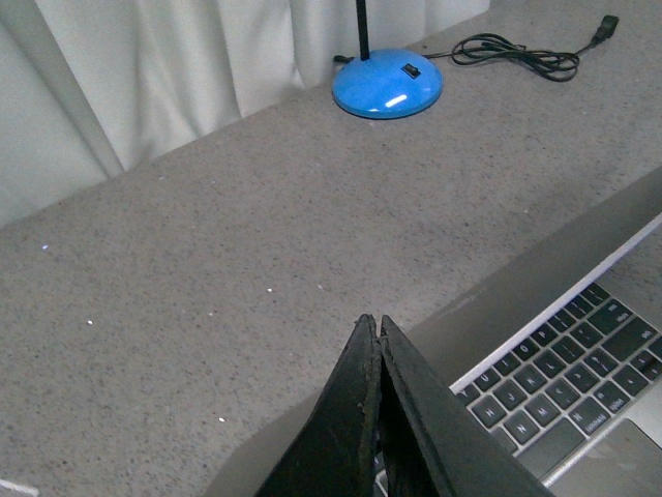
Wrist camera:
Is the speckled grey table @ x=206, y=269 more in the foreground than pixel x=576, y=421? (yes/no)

no

